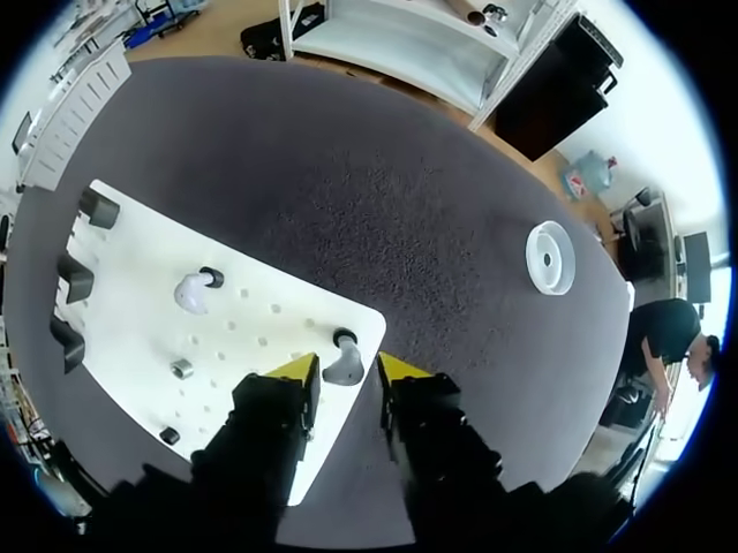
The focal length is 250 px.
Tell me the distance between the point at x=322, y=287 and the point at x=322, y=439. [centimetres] Straight line: 9.3 cm.
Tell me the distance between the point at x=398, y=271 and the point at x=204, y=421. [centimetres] Straight line: 15.8 cm.
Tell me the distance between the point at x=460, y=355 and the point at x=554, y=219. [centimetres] Straight line: 16.0 cm.
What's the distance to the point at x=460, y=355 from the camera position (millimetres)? Approximately 140 mm.
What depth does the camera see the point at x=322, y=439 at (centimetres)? About 11.9 cm from the camera.
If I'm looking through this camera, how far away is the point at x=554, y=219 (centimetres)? Estimated at 16.9 cm.
